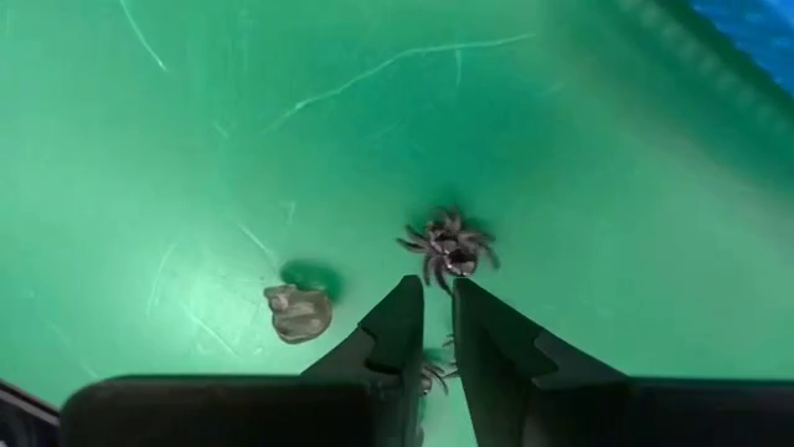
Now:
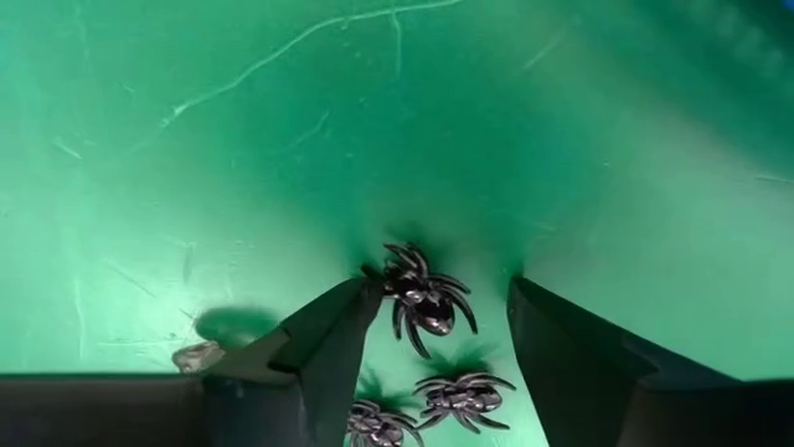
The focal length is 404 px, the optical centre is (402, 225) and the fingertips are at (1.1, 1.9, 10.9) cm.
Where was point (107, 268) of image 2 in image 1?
[227, 221]
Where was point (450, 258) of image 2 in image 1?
[481, 219]
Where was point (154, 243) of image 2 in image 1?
[264, 204]
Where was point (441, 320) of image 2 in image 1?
[466, 262]
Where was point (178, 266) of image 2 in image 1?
[278, 223]
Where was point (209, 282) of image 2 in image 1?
[296, 237]
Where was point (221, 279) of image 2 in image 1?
[305, 236]
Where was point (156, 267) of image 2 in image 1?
[263, 223]
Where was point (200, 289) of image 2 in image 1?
[289, 243]
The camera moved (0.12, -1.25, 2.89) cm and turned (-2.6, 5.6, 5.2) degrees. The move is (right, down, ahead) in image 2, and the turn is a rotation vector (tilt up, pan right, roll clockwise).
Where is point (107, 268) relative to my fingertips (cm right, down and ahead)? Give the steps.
Same point in image 1: (227, 221)
Lens distortion: small
Without the rotation = (227, 221) rotated by (2.6, -5.6, -5.2) degrees = (177, 221)
Shift in x = 177 − 107 = 70 px
Pixels from centre = 177 − 402 = -225 px
Depth = (focal length × move right − pixels from centre × move ahead) ÷ shift = (404 × 0.12 − (-225) × 2.89) ÷ 70 = (48.48 − (-650.25)) ÷ 70 = 698.73 ÷ 70 = 10.0 cm
Right of the camera = (x − centre x) × depth ÷ focal length = (107 − 402) × 10.0 ÷ 404 = -7.3 cm
Down from the camera = (y − centre y) × depth ÷ focal length = (268 − 225) × 10.0 ÷ 404 = 1.1 cm
From the fingertips = (right, down, depth) − fingertips = (-7.3, 1.1, 10.0) − (1.1, 1.9, 10.9) = (-8.4, -0.8, -0.9) cm
Between the fingers? no
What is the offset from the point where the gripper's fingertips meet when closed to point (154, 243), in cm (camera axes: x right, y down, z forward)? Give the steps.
Same point in image 1: (264, 204)
Lens distortion: small
Without the rotation = (264, 204) rotated by (2.6, -5.6, -5.2) degrees = (216, 199)
Shift in x = 216 − 154 = 62 px
Pixels from centre = 216 − 402 = -186 px
Depth = (focal length × move right − pixels from centre × move ahead) ÷ shift = (404 × 0.12 − (-186) × 2.89) ÷ 62 = (48.48 − (-537.54)) ÷ 62 = 586.02 ÷ 62 = 9.5 cm
Right of the camera = (x − centre x) × depth ÷ focal length = (154 − 402) × 9.5 ÷ 404 = -5.8 cm
Down from the camera = (y − centre y) × depth ÷ focal length = (243 − 225) × 9.5 ÷ 404 = 0.4 cm
From the fingertips = (right, down, depth) − fingertips = (-5.8, 0.4, 9.5) − (1.1, 1.9, 10.9) = (-6.9, -1.5, -1.4) cm
Between the fingers? no
